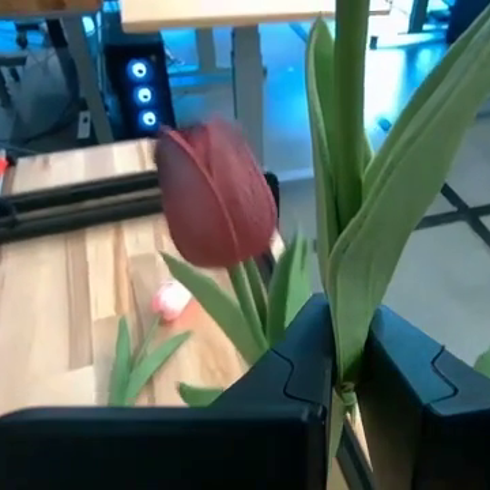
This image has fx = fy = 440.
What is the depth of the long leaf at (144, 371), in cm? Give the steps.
True size ≈ 7.1 cm
Edges: (125, 395), (175, 335)
Size in the image = √((175 - 125)² + (395 - 335)²) = 78 px
Depth = focal length · true size / size in the image = 440 · 7.1 / 78 = 40.1 cm
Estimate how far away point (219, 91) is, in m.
2.575
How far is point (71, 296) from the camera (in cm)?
47.8
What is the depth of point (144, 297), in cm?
48.2
